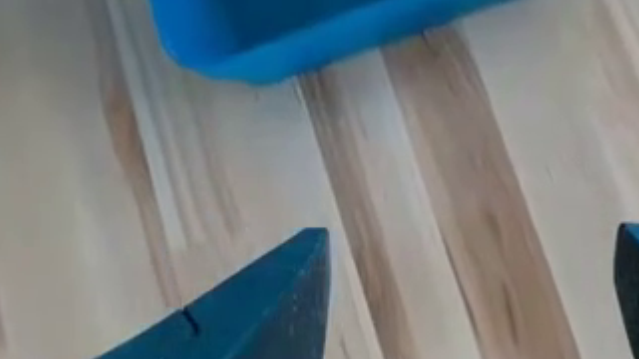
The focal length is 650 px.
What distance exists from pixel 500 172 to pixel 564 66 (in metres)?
0.061

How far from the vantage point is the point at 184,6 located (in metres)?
0.305

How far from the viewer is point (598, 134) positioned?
29.7 centimetres

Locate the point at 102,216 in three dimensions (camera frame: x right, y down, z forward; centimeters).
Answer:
(-10.8, 1.8, 35.2)

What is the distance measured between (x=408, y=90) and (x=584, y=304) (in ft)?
0.437

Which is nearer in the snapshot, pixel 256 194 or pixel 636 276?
pixel 636 276

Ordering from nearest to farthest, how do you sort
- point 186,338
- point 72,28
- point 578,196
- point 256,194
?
point 186,338, point 578,196, point 256,194, point 72,28

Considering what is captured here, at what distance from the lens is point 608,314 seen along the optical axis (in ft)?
0.949

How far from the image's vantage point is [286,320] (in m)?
0.083

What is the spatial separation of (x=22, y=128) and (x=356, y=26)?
0.646ft

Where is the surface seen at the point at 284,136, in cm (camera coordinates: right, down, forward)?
(-1.6, -2.2, 33.4)

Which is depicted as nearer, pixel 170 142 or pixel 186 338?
pixel 186 338

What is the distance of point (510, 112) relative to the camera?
1.009 ft

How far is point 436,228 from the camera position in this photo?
0.312 meters

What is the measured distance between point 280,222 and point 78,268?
0.107 meters

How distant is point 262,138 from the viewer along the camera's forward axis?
336 mm

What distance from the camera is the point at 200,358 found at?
0.067 m

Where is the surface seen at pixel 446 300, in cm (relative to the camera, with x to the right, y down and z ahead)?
(6.1, 5.8, 30.8)

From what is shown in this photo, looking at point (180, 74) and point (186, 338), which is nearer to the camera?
point (186, 338)

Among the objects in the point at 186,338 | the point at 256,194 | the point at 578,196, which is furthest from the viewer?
the point at 256,194

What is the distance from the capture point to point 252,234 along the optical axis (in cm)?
33.3

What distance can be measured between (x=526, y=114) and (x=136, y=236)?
0.672 ft
